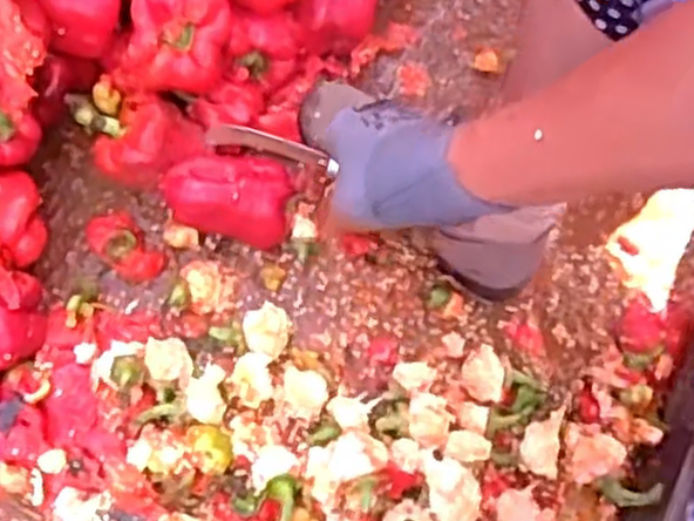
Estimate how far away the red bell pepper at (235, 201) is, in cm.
73.0
